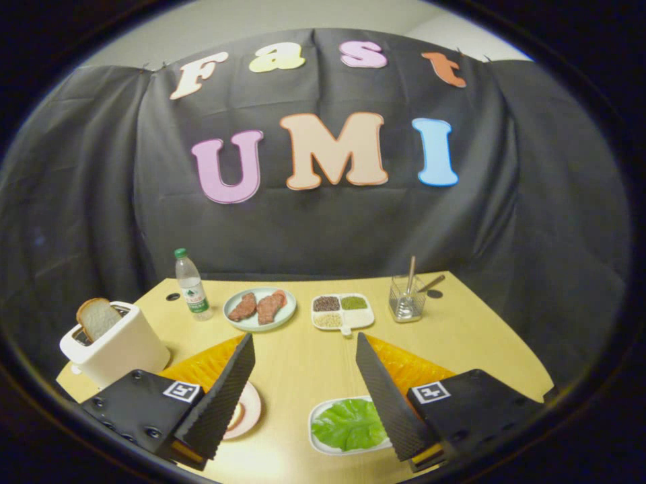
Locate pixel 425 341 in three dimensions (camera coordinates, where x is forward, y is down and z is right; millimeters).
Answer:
(418, 257, 238)

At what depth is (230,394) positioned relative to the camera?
0.244ft

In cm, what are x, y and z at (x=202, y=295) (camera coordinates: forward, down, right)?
(52.5, 16.6, -32.9)

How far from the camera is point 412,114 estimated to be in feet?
2.213

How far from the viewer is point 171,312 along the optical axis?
55.9 cm

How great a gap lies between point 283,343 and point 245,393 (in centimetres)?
18.4

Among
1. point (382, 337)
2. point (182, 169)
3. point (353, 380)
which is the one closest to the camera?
point (353, 380)

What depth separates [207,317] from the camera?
53.6 cm

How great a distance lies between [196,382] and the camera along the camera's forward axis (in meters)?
0.068

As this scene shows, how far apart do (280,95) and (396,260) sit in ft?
2.906

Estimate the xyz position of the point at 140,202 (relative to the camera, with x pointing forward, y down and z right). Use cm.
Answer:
(75.6, -22.6, -85.2)

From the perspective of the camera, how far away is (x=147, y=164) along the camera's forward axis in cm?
71.8

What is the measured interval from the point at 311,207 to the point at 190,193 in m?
0.520

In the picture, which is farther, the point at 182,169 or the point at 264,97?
the point at 182,169

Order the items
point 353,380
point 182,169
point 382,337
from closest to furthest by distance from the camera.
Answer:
1. point 353,380
2. point 382,337
3. point 182,169

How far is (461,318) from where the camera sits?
1.536 feet

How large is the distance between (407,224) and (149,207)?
113.0 cm

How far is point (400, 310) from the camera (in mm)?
515

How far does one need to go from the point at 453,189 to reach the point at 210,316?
988mm

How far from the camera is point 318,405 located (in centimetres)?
27.0

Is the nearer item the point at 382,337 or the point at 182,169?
the point at 382,337

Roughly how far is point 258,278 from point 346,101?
0.900 m
